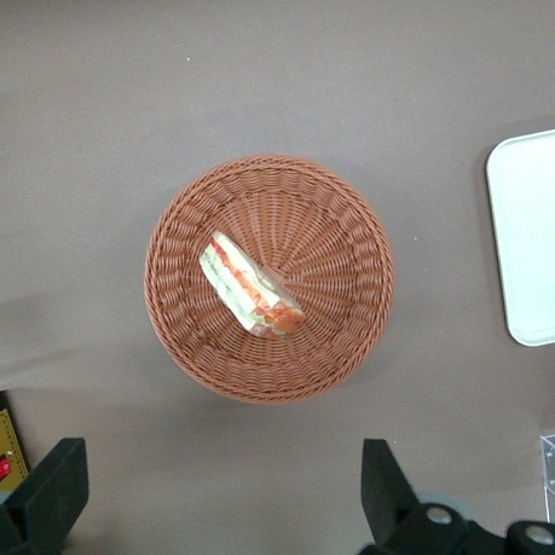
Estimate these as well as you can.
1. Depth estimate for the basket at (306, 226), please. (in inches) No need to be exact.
23
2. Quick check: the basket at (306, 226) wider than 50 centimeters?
no
